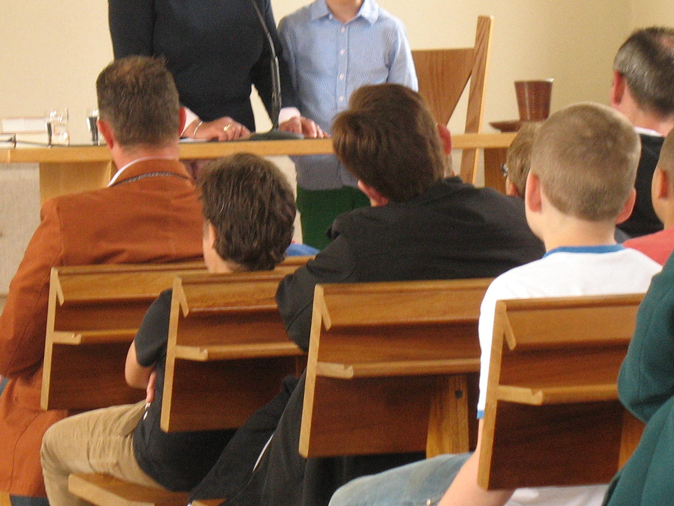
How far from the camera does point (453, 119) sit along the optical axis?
13146mm

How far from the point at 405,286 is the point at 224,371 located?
0.95 m

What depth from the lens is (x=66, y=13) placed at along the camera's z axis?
1202 cm

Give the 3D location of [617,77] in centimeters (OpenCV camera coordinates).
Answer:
(65, -40, 645)

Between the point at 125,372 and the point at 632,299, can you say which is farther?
the point at 125,372

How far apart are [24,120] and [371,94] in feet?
11.0

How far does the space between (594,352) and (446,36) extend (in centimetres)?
961

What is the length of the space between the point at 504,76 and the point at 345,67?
511cm

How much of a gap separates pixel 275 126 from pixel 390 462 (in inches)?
119

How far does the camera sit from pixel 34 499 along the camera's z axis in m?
6.20

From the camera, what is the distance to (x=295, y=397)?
182 inches

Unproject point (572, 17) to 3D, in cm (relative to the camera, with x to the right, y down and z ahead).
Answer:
(116, -116, 1384)

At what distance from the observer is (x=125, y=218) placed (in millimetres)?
5910

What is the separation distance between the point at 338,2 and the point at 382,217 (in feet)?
12.8

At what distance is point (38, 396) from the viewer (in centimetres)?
602

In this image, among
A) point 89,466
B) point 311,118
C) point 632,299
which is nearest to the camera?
point 632,299

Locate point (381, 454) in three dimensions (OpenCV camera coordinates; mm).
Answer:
(74, 338, 4720)

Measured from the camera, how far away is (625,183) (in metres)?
3.96

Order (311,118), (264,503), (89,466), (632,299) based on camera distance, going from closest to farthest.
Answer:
(632,299), (264,503), (89,466), (311,118)

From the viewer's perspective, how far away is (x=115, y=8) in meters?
7.96

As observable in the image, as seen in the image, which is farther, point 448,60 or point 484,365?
point 448,60

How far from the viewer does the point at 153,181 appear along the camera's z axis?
5.99 meters

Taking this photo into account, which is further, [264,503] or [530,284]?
[264,503]
